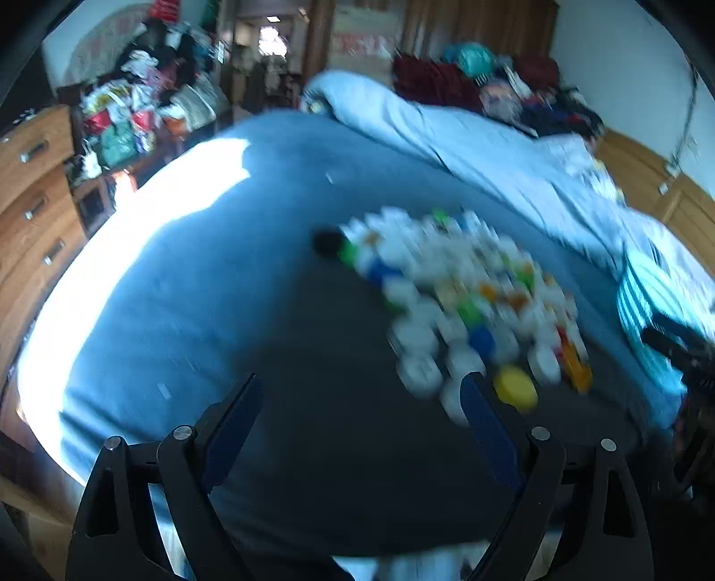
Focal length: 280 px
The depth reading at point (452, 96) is 1231 mm.
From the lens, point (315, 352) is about 213 mm away.
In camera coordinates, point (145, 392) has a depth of 155 mm.
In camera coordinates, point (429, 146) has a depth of 689 mm.
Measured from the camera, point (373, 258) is 279 mm away.
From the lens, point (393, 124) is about 747 mm away.
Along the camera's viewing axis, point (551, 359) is 227 mm out.
